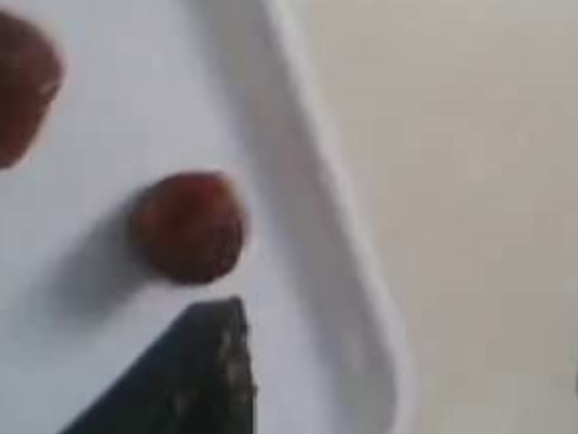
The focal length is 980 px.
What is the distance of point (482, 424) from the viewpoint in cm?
32.7

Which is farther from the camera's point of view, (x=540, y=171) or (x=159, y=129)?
(x=540, y=171)

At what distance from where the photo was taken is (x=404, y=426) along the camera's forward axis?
30.0 cm

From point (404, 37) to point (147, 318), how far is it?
105 millimetres

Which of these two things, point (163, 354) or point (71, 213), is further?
point (71, 213)

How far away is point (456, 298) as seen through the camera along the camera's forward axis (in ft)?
1.012

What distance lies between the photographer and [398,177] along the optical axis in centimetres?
28.4

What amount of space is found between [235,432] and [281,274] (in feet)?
0.481

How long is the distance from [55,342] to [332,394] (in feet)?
0.281

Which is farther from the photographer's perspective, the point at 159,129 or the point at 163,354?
the point at 159,129

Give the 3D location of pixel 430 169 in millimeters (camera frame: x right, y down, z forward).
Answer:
(42, -14, 291)

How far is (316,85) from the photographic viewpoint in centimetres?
25.8

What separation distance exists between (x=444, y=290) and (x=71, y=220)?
0.128 meters

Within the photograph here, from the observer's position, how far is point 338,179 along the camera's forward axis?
265mm

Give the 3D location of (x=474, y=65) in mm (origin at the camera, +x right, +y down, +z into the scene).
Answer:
(56, -46, 295)

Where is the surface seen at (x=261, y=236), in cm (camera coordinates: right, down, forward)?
(-0.7, 0.5, 25.4)

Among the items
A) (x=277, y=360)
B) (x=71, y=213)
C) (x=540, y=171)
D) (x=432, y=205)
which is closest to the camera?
(x=71, y=213)

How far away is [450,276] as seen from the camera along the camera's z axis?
30.5 centimetres

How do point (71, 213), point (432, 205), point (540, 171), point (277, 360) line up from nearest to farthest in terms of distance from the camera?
point (71, 213), point (277, 360), point (432, 205), point (540, 171)

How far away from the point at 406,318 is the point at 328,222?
0.159 feet

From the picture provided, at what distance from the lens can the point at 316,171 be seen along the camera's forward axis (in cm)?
26.0

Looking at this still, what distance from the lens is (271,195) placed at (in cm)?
25.3

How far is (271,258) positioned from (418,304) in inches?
2.44
